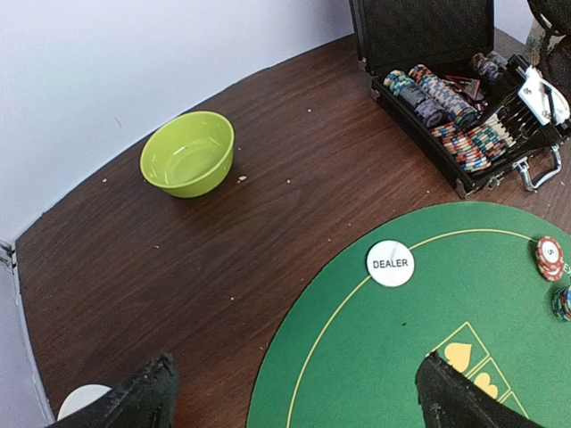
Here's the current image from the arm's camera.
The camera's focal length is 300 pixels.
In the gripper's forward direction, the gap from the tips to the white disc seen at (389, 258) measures 17.9 cm.
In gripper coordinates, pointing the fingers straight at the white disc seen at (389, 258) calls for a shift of 8.9 cm to the right and 6.2 cm down.
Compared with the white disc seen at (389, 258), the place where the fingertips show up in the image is lower.
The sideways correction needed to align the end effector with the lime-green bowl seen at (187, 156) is 13.9 cm to the left.
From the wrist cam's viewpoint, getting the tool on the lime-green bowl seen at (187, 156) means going up.
